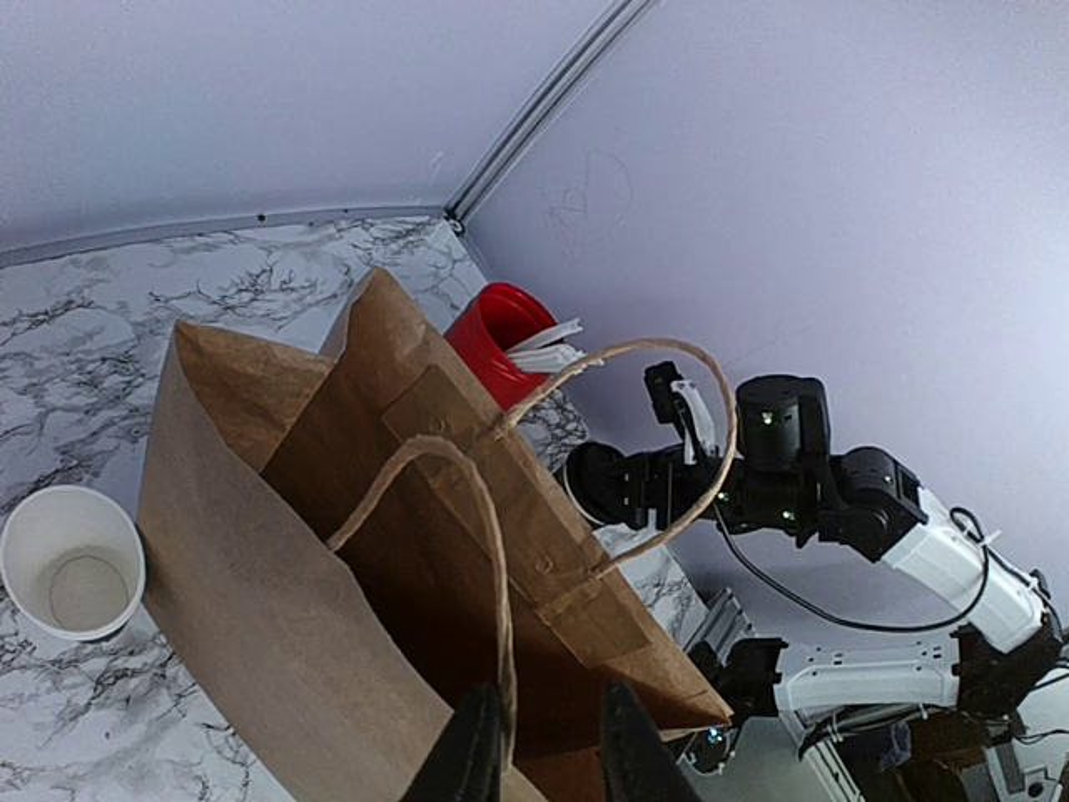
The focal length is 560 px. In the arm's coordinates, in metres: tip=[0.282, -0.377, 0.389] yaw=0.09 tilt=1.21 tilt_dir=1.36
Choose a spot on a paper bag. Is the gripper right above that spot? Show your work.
Paper bag: at (269, 619)
Where the gripper would land: (246, 740)
Offset right in the picture ≈ -0.029 m, after correcting for the viewing angle (in raw pixels, the point is right of the landing spot)
Offset up in the picture ≈ 0.042 m
Picture right, in the arm's axes = (cos(yaw), sin(yaw)) = (cos(0.09), sin(0.09)) = (0.996, 0.090)
Picture up, in the arm's axes = (-sin(yaw), cos(yaw)) = (-0.090, 0.996)
Move = offset right × picture right + offset up × picture up = -0.029 × (0.996, 0.090) + 0.042 × (-0.090, 0.996) = (-0.033, 0.039) m
Goal = tip + move = (0.282, -0.377) + (-0.033, 0.039) = (0.249, -0.338) m
Distance to move = √((-0.033)² + 0.039²) = 0.051 m
Lined up (within 0.02 m)? 0.051 ≥ 0.02, so no
